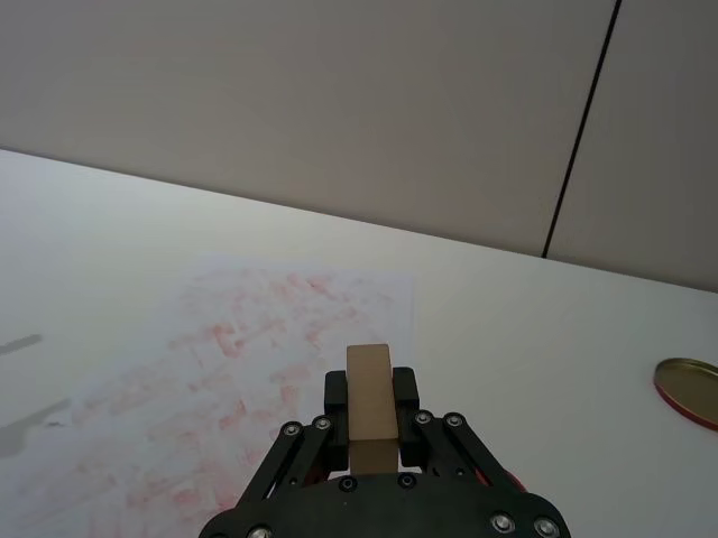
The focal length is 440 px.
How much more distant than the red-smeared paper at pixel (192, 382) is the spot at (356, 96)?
The depth of the spot at (356, 96) minus the depth of the red-smeared paper at pixel (192, 382) comes out to 14.4 centimetres.

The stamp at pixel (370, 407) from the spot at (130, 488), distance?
Taking depth into account, the stamp at pixel (370, 407) and the spot at (130, 488) are 15.7 centimetres apart.

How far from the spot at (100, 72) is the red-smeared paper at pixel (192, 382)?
The Euclidean distance from the red-smeared paper at pixel (192, 382) to the spot at (100, 72) measures 44.0 centimetres.

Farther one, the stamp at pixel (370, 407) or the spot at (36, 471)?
Comparing how far the stamp at pixel (370, 407) and the spot at (36, 471) are from the camera, the farther is the spot at (36, 471).

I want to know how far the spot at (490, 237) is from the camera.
The spot at (490, 237) appears at a camera distance of 45.8 centimetres.

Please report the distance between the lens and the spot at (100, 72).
Looking through the camera, the spot at (100, 72) is about 52.7 centimetres away.

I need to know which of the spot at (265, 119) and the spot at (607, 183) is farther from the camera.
Between the spot at (607, 183) and the spot at (265, 119), the one that lies farther from the camera is the spot at (265, 119).

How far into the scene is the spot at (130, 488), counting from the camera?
The camera sees the spot at (130, 488) at a depth of 22.9 centimetres.

